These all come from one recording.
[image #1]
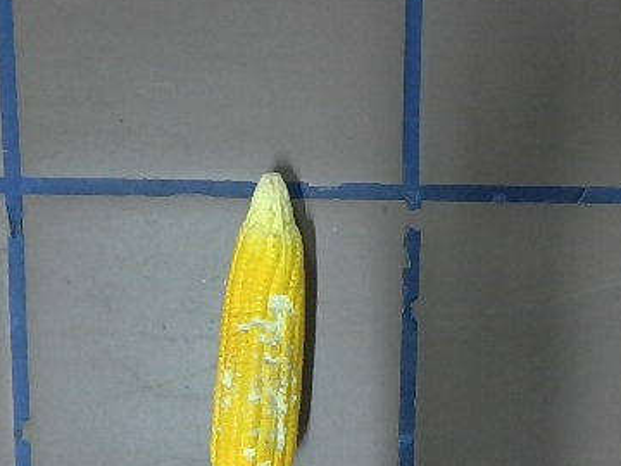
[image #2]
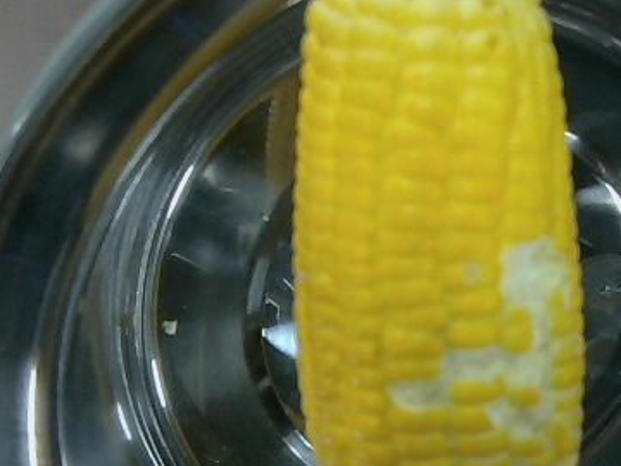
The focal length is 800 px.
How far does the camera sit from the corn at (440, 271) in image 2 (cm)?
About 10.8 cm.
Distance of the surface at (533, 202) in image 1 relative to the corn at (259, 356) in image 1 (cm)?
About 18.7 cm.
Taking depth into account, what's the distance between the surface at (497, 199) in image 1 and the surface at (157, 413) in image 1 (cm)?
About 24.8 cm.
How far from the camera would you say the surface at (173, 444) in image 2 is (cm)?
About 24.3 cm.
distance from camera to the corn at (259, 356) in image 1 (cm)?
About 44.8 cm.
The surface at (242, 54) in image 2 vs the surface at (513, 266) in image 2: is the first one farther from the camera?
Yes.
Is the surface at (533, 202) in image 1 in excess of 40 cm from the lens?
Yes.
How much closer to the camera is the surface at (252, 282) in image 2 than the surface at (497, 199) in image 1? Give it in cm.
22.9 cm.
